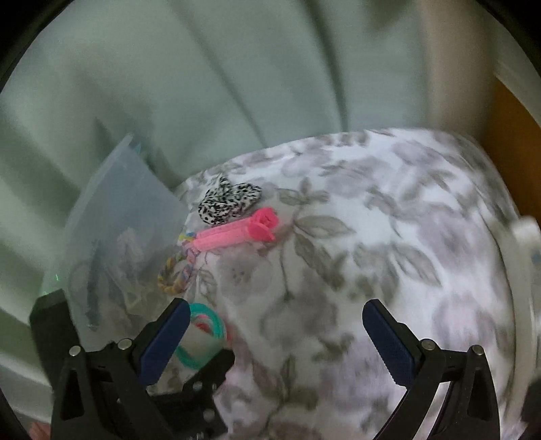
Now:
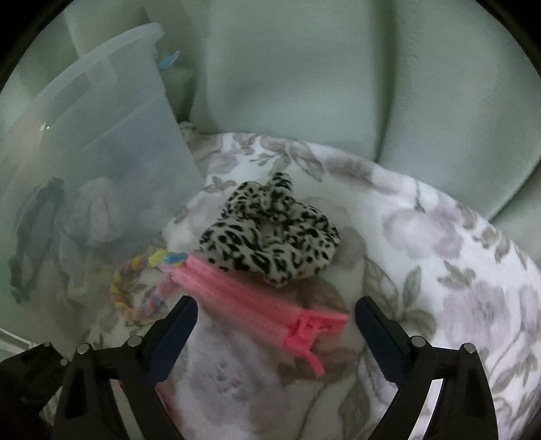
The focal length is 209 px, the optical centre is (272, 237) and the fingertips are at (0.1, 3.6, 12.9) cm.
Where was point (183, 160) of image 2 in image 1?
[171, 202]
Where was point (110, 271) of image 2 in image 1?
[151, 283]
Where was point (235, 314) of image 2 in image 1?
[225, 236]
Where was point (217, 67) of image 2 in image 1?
[165, 142]
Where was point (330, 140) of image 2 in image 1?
[240, 152]
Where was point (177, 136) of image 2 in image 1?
[164, 188]
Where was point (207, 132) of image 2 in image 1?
[174, 185]
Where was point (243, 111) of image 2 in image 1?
[191, 160]
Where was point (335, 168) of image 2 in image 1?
[249, 163]
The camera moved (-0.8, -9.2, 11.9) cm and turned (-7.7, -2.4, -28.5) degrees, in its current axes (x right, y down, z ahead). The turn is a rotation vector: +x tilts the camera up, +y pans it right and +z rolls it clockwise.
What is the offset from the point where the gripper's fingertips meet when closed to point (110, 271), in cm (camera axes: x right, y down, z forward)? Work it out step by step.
Match in image 1: (151, 283)
Lens distortion: too large to triangulate
Depth by eye ≈ 15.4 cm
Right of the camera ≈ -15.7 cm
Down from the camera ≈ 3.3 cm
Offset = (right, down, depth) - fingertips = (-15.7, 3.3, 15.4) - (0.1, 3.6, 12.9) = (-15.8, -0.3, 2.5) cm
Would the fingertips close on that exact spot? no
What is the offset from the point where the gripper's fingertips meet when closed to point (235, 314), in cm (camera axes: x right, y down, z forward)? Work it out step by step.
Match in image 1: (225, 236)
Lens distortion: small
Corrected for the turn = (225, 236) rotated by (7.7, 2.4, 28.5) degrees = (246, 189)
Parallax in y = 189 - 314 = -125 px
Pixels from centre = 189 - 237 = -48 px
Depth = (focal length · move down - pixels from centre · move ahead) / parallax = (209 · (-9.2) - (-48) · 11.9) / (-125) = (-1922.8 - (-571.2)) / (-125) = -1351.6 / (-125) = 10.8 cm
Right of the camera ≈ -2.0 cm
Down from the camera ≈ 4.2 cm
Offset = (right, down, depth) - fingertips = (-2.0, 4.2, 10.8) - (0.1, 3.6, 12.9) = (-2.1, 0.6, -2.1) cm
Would the fingertips close on that exact spot? maybe
